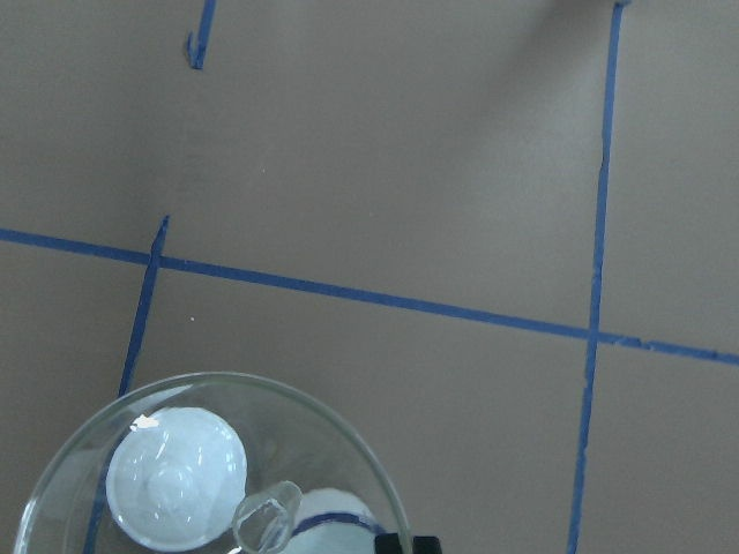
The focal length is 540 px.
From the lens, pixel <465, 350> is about 47.7 centimetres away.
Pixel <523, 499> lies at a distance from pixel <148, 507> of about 30.6 centimetres.
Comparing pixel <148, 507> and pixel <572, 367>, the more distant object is pixel <572, 367>.
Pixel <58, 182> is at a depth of 45.2 centimetres.
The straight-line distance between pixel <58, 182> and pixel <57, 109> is 6.6 centimetres.
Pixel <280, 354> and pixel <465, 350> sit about 16.3 centimetres from each other.
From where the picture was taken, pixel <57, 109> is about 46.1 centimetres away.
